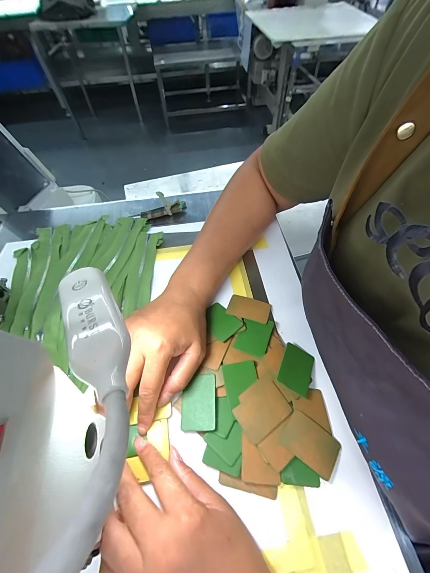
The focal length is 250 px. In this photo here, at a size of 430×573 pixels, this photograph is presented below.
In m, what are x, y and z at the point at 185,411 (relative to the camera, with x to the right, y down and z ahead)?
(-0.029, 0.126, 0.251)

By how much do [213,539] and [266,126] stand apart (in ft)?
8.695

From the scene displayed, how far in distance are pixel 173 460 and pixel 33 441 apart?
0.527 feet

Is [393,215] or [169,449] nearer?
[393,215]

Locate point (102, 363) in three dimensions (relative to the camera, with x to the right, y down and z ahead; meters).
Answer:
(-0.049, 0.034, 0.109)

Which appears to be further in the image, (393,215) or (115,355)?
(393,215)

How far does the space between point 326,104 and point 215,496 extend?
0.362m

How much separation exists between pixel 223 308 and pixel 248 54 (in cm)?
249.1

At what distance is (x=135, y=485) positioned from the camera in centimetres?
19.1

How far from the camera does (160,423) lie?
0.806ft

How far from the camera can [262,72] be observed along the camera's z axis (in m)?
1.870

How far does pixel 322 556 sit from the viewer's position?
198 mm

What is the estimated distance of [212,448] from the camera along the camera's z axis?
232 millimetres

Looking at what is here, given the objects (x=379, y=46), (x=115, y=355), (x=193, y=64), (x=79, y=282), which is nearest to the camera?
(x=115, y=355)

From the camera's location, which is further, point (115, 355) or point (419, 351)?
point (419, 351)

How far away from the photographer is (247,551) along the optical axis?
17.5 cm

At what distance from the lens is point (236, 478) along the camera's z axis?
0.731 ft

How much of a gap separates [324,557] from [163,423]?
165mm

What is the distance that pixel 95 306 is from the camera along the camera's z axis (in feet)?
0.457

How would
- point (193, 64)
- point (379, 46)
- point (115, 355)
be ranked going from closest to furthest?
point (115, 355) < point (379, 46) < point (193, 64)

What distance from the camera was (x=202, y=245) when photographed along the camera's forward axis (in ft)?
1.035

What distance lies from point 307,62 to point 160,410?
2.782m

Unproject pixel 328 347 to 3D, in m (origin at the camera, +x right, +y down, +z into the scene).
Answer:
(0.100, 0.054, 0.221)
